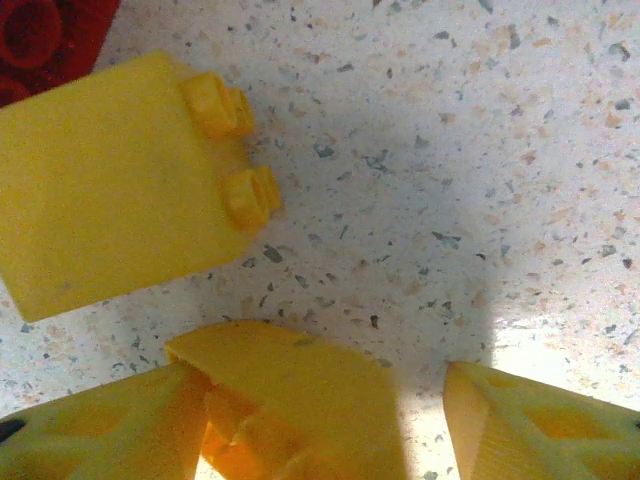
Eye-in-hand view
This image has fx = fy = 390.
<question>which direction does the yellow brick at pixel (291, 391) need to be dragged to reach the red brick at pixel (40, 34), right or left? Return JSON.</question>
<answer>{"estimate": "left"}</answer>
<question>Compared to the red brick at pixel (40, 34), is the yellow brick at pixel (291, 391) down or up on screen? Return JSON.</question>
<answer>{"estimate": "down"}</answer>
